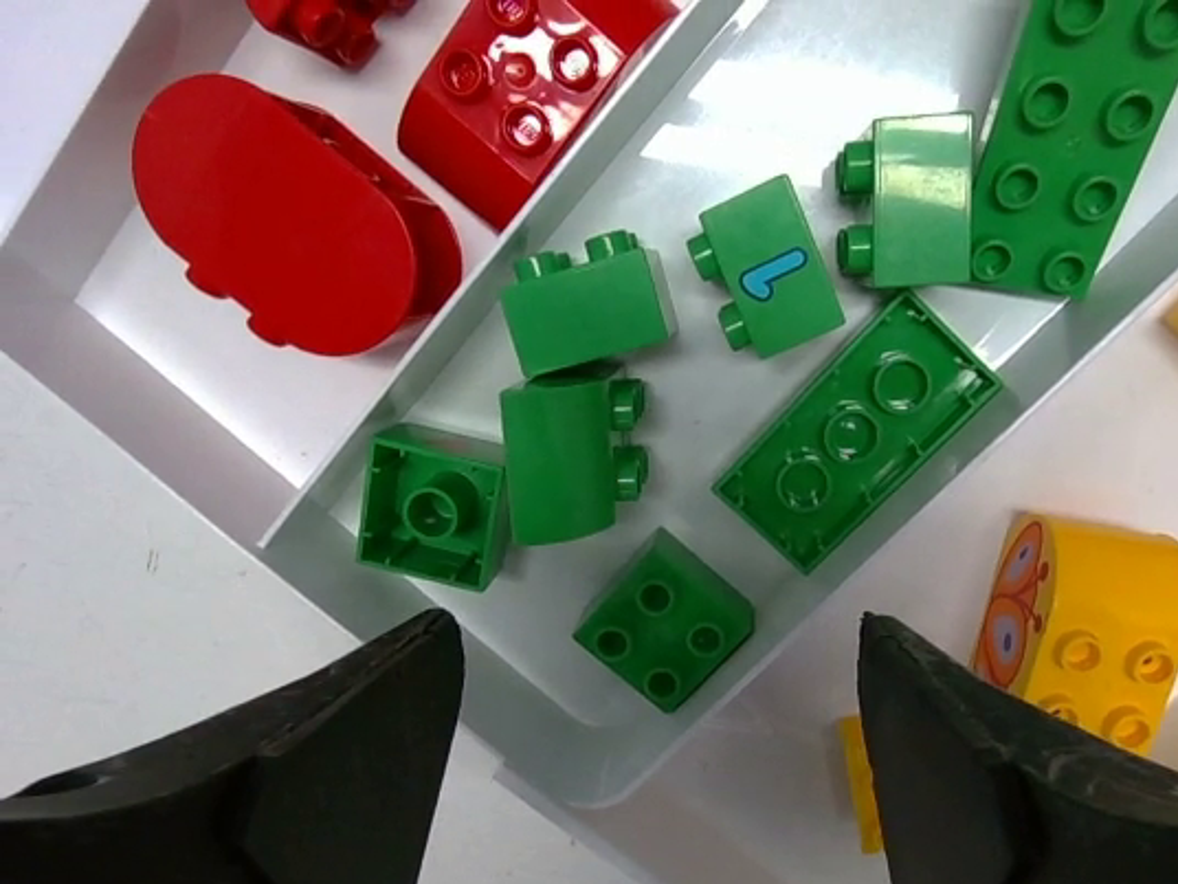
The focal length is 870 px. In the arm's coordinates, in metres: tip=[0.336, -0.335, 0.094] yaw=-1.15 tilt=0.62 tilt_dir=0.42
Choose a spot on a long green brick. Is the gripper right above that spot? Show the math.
Long green brick: at (1095, 67)
Where the gripper would land: (666, 537)
Error right in the picture: about 0.082 m
Error up in the picture: about 0.098 m
Picture right, in the arm's axes = (cos(yaw), sin(yaw)) = (cos(-1.15), sin(-1.15)) = (0.408, -0.913)
Picture up, in the arm's axes = (-sin(yaw), cos(yaw)) = (0.913, 0.408)
Move = error right * picture right + error up * picture up = 0.082 * (0.408, -0.913) + 0.098 * (0.913, 0.408) = (0.123, -0.035) m
Target = tip + move = (0.336, -0.335) + (0.123, -0.035) = (0.459, -0.370) m
Distance to move = sqrt(0.123^2 + (-0.035)^2) = 0.128 m
Lined up (within 0.02 m)? 0.128 >= 0.02, so no
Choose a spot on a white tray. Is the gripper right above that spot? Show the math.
White tray: at (739, 830)
Where the gripper would land: (666, 537)
Error right in the picture: about 0.021 m
Error up in the picture: about -0.094 m
Picture right, in the arm's axes = (cos(yaw), sin(yaw)) = (cos(-1.15), sin(-1.15)) = (0.408, -0.913)
Picture up, in the arm's axes = (-sin(yaw), cos(yaw)) = (0.913, 0.408)
Move = error right * picture right + error up * picture up = 0.021 * (0.408, -0.913) + (-0.094) * (0.913, 0.408) = (-0.077, -0.058) m
Target = tip + move = (0.336, -0.335) + (-0.077, -0.058) = (0.259, -0.393) m
Distance to move = sqrt((-0.077)^2 + (-0.058)^2) = 0.096 m
Lined up (within 0.02 m)? 0.096 >= 0.02, so no
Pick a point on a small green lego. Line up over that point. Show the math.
Small green lego: at (754, 247)
Where the gripper would land: (666, 537)
Error right in the picture: about 0.019 m
Error up in the picture: about 0.066 m
Picture right, in the arm's axes = (cos(yaw), sin(yaw)) = (cos(-1.15), sin(-1.15)) = (0.408, -0.913)
Picture up, in the arm's axes = (-sin(yaw), cos(yaw)) = (0.913, 0.408)
Move = error right * picture right + error up * picture up = 0.019 * (0.408, -0.913) + 0.066 * (0.913, 0.408) = (0.068, 0.010) m
Target = tip + move = (0.336, -0.335) + (0.068, 0.010) = (0.404, -0.325) m
Distance to move = sqrt(0.068^2 + 0.010^2) = 0.069 m
Already lined up (within 0.02 m)? 0.069 >= 0.02, so no
